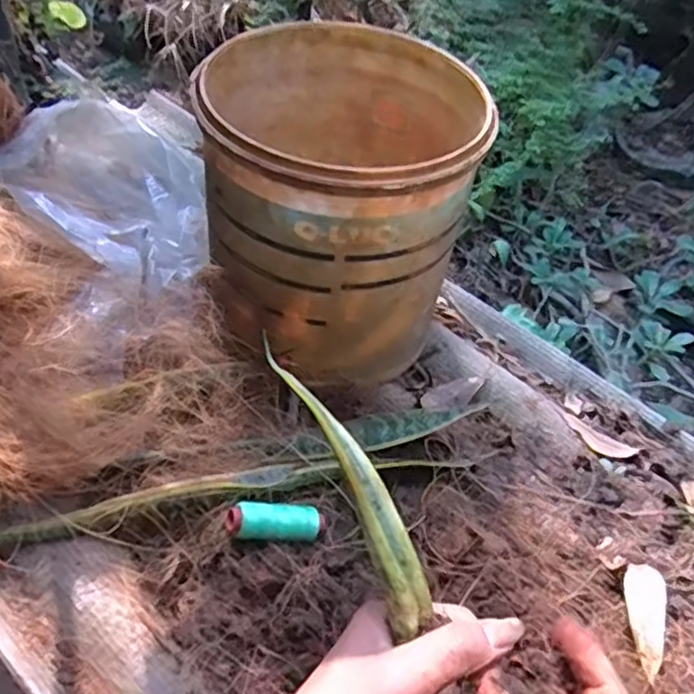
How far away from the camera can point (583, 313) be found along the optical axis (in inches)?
72.84

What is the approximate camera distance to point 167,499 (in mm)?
402

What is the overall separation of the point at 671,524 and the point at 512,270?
1539 mm

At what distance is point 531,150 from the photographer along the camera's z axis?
1871 millimetres

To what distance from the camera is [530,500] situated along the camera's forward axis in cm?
44.8

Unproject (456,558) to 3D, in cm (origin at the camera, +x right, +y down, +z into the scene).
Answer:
(6.4, 12.4, 39.6)

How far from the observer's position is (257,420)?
44.8 centimetres

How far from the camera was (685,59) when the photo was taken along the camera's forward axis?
7.592ft

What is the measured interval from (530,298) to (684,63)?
1131 mm

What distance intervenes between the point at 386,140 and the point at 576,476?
29.1cm

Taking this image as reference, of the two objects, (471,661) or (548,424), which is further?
(548,424)

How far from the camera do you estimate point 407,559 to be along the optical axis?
30.2 cm

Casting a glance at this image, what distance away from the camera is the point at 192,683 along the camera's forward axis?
1.158 ft

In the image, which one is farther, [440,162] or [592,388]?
[592,388]

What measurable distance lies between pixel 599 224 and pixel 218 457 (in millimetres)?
2032

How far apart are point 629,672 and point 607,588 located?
62 mm

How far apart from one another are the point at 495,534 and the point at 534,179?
1737mm

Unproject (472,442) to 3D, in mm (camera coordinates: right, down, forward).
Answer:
(88, 67, 473)

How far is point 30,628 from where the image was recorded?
37.7 cm

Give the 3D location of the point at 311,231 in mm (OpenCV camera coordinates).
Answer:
(-20, -66, 384)

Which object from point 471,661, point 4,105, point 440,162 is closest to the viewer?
point 471,661

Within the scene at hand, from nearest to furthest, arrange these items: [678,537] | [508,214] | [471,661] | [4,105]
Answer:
[471,661] < [678,537] < [4,105] < [508,214]

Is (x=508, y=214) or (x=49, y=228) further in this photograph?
(x=508, y=214)
